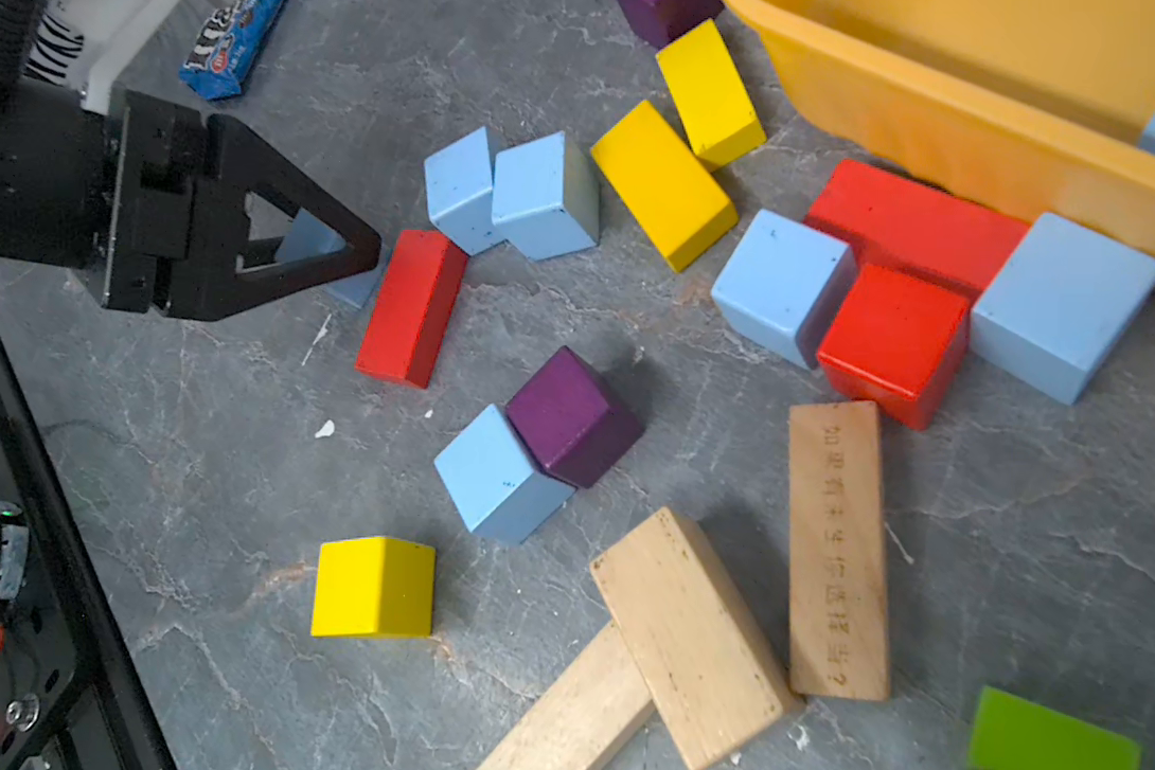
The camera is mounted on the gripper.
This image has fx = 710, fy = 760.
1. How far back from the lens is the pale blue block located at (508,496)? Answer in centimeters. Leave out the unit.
22.6
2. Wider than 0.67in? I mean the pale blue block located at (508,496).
yes
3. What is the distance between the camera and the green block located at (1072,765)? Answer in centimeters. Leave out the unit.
14.8
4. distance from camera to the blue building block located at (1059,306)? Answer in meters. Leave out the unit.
0.173
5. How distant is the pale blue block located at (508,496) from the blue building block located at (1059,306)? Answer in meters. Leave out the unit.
0.159
